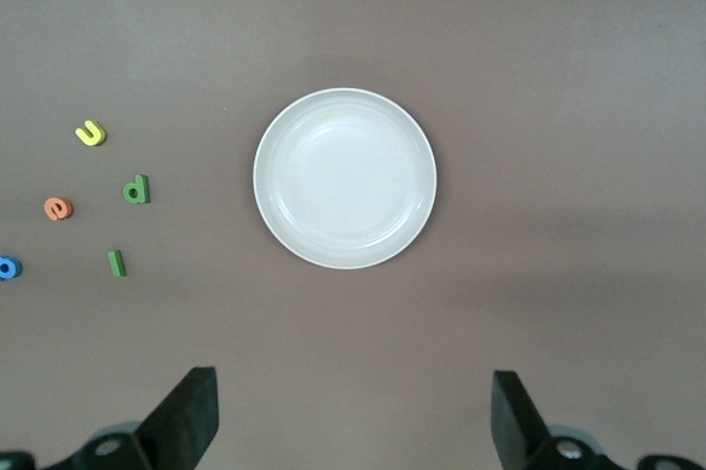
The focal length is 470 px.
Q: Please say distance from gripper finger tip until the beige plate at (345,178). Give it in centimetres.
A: 37.9
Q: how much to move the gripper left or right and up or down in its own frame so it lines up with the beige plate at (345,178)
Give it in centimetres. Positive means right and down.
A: -3.6, -5.4
